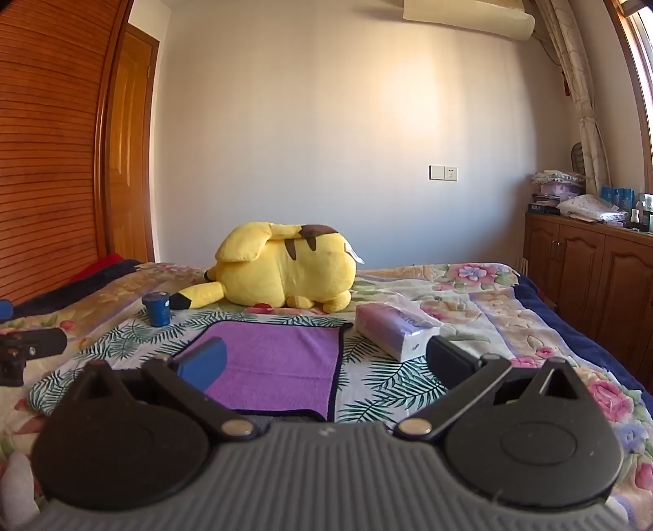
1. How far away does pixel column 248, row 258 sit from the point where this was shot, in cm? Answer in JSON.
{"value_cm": 73.2}
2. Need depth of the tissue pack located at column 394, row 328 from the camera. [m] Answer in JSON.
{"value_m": 0.487}
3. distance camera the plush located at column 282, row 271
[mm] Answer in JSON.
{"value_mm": 760}
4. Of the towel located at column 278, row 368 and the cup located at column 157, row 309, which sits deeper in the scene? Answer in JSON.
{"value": "cup"}
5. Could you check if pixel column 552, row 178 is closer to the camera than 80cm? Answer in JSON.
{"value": false}
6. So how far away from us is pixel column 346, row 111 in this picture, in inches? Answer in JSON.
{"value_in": 62.1}
